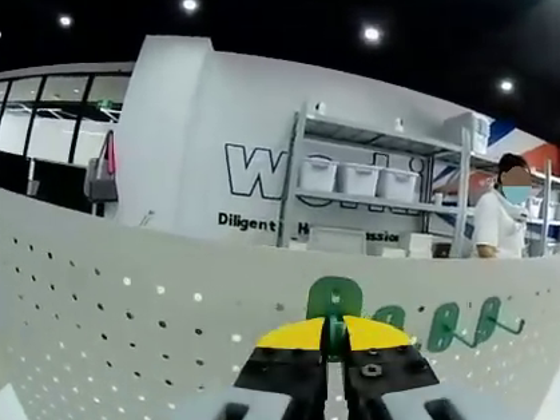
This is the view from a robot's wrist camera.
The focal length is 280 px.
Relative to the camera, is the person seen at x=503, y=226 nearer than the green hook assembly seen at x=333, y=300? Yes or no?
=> no
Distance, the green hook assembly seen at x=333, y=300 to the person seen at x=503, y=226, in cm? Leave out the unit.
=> 157.5
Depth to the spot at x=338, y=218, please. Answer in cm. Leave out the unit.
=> 262.3
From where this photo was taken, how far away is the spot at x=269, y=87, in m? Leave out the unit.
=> 2.586
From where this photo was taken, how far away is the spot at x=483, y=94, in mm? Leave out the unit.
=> 2567
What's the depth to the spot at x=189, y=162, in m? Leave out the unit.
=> 2.542
